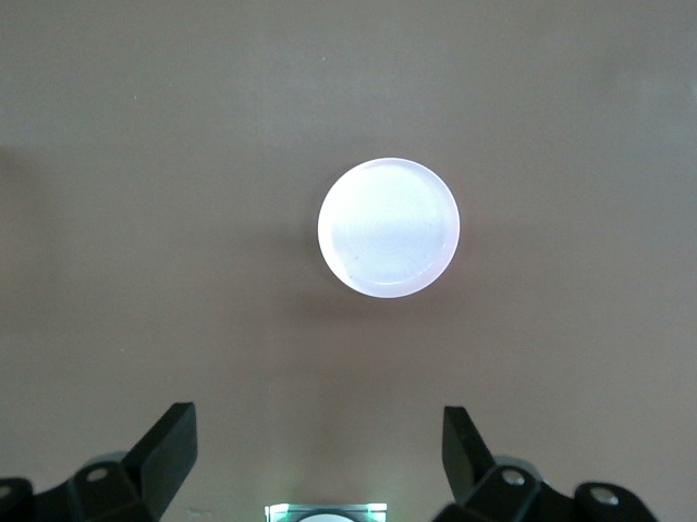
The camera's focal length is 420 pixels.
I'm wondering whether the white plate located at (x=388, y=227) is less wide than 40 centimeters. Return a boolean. true
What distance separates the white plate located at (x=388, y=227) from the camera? roughly 56.3 centimeters
